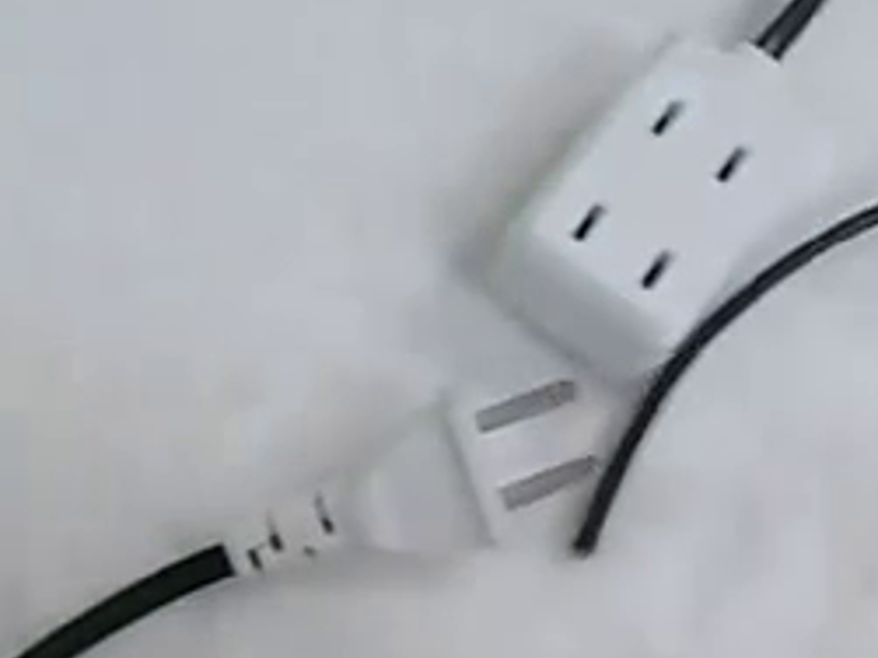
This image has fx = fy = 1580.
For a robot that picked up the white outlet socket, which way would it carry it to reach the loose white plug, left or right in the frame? Left.
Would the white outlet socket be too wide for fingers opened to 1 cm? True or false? True.
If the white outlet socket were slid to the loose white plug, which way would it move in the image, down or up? Down.
